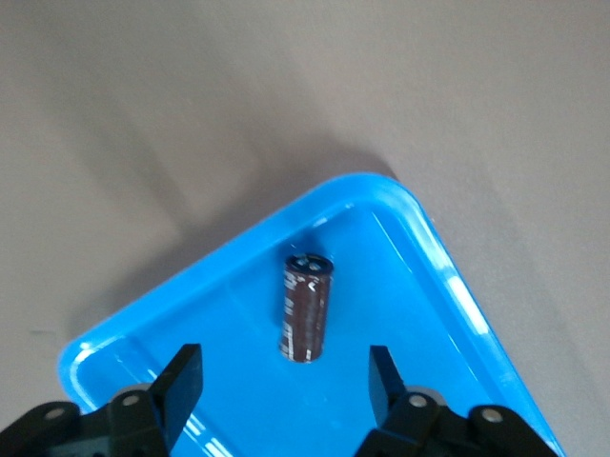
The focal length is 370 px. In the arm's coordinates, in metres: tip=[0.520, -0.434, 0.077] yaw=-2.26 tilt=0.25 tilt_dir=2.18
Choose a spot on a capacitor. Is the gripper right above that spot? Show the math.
Capacitor: pixel (306, 307)
Where the gripper would land: (295, 311)
Error right in the picture ~ 0.007 m
Error up in the picture ~ 0.003 m
Picture right, in the arm's axes = (cos(yaw), sin(yaw)) = (cos(-2.26), sin(-2.26)) = (-0.636, -0.772)
Picture up, in the arm's axes = (-sin(yaw), cos(yaw)) = (0.772, -0.636)
Move = error right * picture right + error up * picture up = 0.007 * (-0.636, -0.772) + 0.003 * (0.772, -0.636) = (-0.002, -0.007) m
New position = tip + move = (0.520, -0.434) + (-0.002, -0.007) = (0.518, -0.441) m
Distance to move = sqrt((-0.002)**2 + (-0.007)**2) = 0.007 m
Lined up (within 0.02 m)? 0.007 < 0.02, so yes
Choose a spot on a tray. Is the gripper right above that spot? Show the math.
Tray: pixel (448, 286)
Where the gripper would land: (295, 311)
Error right in the picture ~ 0.084 m
Error up in the picture ~ 0.020 m
Picture right, in the arm's axes = (cos(yaw), sin(yaw)) = (cos(-2.26), sin(-2.26)) = (-0.636, -0.772)
Picture up, in the arm's axes = (-sin(yaw), cos(yaw)) = (0.772, -0.636)
Move = error right * picture right + error up * picture up = 0.084 * (-0.636, -0.772) + 0.020 * (0.772, -0.636) = (-0.038, -0.078) m
New position = tip + move = (0.520, -0.434) + (-0.038, -0.078) = (0.482, -0.512) m
Distance to move = sqrt((-0.038)**2 + (-0.078)**2) = 0.087 m
Lined up (within 0.02 m)? 0.087 >= 0.02, so no
